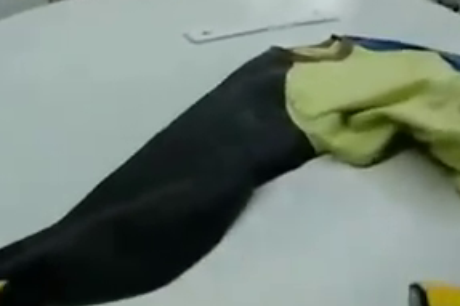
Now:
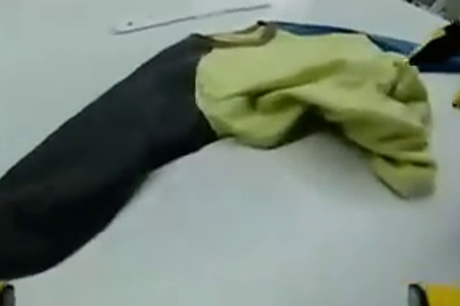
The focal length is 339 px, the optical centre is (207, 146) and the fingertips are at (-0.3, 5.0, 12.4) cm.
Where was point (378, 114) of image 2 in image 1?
out of view
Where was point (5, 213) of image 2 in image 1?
[103, 229]
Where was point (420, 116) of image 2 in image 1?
out of view
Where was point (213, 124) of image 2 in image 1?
[313, 141]
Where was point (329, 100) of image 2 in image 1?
[419, 120]
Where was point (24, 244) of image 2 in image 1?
[127, 262]
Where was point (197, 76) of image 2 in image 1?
[287, 91]
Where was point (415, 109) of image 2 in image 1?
out of view
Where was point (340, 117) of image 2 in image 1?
[430, 137]
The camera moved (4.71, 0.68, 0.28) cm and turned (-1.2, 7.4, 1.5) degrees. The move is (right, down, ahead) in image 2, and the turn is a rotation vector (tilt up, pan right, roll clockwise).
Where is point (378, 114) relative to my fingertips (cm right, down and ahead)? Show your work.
Same point in image 1: out of view, so can't triangulate
Estimated depth ≈ 23.9 cm
Right of the camera ≈ 13.3 cm
Down from the camera ≈ -2.5 cm
Offset = (right, down, depth) - fingertips = (13.3, -2.5, 23.9) - (-0.3, 5.0, 12.4) = (13.6, -7.5, 11.5) cm
Would closing now pinch that exact spot? no
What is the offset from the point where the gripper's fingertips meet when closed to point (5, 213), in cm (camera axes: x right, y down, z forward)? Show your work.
Same point in image 1: (103, 229)
Lens distortion: too large to triangulate
Estimated depth ≈ 20.0 cm
Right of the camera ≈ -14.0 cm
Down from the camera ≈ 4.7 cm
Offset = (right, down, depth) - fingertips = (-14.0, 4.7, 20.0) - (-0.3, 5.0, 12.4) = (-13.7, -0.3, 7.6) cm
Would closing now pinch that exact spot? no
